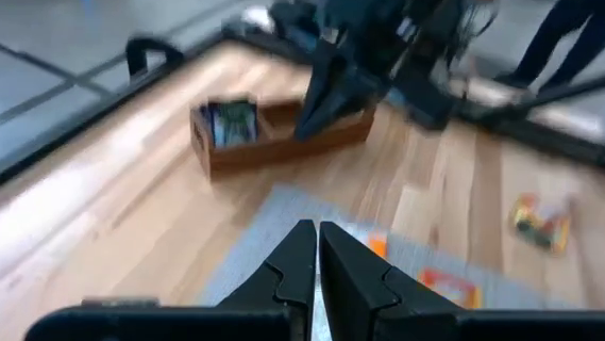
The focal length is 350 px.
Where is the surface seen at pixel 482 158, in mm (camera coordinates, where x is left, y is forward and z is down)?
(-285, 555, -19)

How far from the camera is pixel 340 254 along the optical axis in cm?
8.2

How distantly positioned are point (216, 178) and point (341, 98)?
0.204m

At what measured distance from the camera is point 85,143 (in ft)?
1.435

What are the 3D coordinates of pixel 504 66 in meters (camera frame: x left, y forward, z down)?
(-1.566, 2.724, -0.804)

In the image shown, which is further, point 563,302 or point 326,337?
point 563,302

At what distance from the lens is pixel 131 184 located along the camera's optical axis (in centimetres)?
40.2

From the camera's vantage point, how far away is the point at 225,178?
433 mm

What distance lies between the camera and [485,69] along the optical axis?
2.644 m

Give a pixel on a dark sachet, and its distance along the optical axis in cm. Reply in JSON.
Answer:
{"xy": [232, 119], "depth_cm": 43.2}

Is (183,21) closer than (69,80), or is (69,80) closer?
(69,80)

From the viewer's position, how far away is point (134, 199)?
1.270ft

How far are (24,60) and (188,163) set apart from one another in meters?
2.374

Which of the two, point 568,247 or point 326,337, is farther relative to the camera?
point 568,247

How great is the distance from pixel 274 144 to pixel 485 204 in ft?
0.986

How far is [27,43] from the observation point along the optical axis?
222.3 centimetres

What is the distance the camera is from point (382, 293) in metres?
0.063

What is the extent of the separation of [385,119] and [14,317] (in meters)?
0.535
